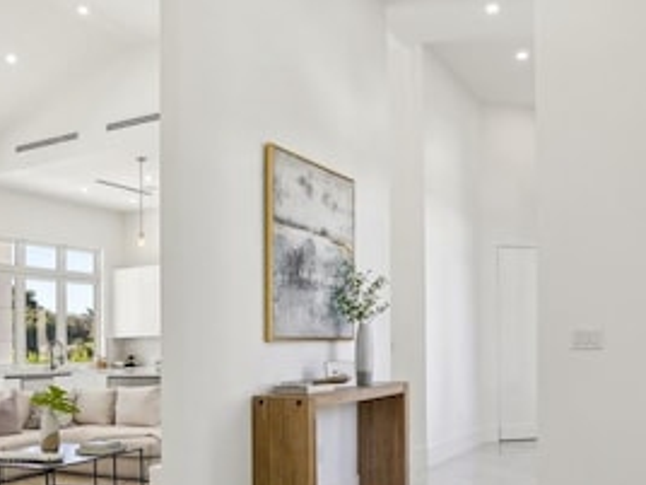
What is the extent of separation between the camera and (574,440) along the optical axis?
4225 mm

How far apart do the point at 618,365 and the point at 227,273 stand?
86.4 inches

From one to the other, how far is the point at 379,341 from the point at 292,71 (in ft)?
7.75

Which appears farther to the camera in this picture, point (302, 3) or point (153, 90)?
point (153, 90)

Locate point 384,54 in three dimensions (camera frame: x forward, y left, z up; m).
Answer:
(6.63, -0.50, 1.52)

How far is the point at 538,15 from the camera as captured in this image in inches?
182

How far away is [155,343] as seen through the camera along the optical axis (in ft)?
40.1

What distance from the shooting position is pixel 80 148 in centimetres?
899

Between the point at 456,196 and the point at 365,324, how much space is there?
3.50 metres

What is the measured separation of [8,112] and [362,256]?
5480mm

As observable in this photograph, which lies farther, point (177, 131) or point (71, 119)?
point (71, 119)

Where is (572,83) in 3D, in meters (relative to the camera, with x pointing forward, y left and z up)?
(4.47, -1.38, 0.86)

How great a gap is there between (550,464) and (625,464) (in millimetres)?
388

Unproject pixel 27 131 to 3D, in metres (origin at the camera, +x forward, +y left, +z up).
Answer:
(9.45, 3.57, 1.30)

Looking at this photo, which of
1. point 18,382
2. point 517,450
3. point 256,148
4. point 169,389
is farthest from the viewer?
point 18,382

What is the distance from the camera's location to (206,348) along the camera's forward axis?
162 inches

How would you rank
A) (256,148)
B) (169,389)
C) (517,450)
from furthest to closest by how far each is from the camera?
(517,450)
(256,148)
(169,389)

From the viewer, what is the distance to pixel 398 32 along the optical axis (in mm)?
7336

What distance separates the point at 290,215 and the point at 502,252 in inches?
199

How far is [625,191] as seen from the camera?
14.0ft

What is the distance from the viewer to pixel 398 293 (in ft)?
23.8

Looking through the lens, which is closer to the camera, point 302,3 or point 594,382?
point 594,382

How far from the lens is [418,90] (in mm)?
7605
